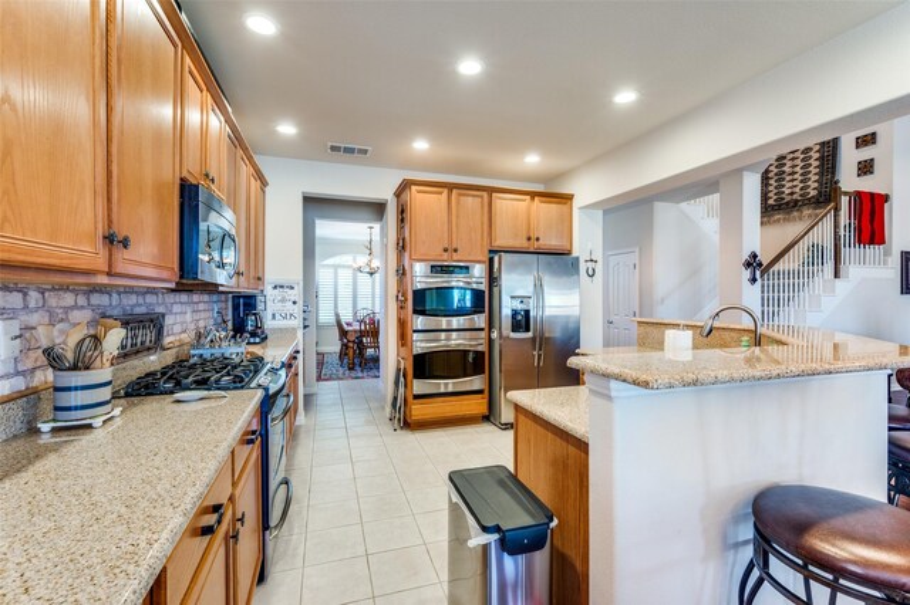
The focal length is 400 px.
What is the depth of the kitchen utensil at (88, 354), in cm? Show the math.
Edges: (86, 334), (86, 370)
Real size ≈ 11.2 cm
Apparent size = 370 − 334 = 36 px
Depth = focal length × real size / apparent size = 400 × 11.2 / 36 = 124.4 cm
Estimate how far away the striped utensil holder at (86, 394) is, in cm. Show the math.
Edges: (52, 394), (112, 394)
Real size ≈ 18.2 cm
Apparent size = 112 − 52 = 60 px
Depth = focal length × real size / apparent size = 400 × 18.2 / 60 = 121.3 cm
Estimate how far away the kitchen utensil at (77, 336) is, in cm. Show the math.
Edges: (86, 322), (65, 349)
Real size ≈ 11.1 cm
Apparent size = √((86 − 65)² + (349 − 322)²) = 34 px
Depth = focal length × real size / apparent size = 400 × 11.1 / 34 = 130.6 cm
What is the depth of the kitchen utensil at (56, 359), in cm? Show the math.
Edges: (50, 345), (63, 371)
Real size ≈ 8.9 cm
Apparent size = √((63 − 50)² + (371 − 345)²) = 29 px
Depth = focal length × real size / apparent size = 400 × 8.9 / 29 = 122.8 cm
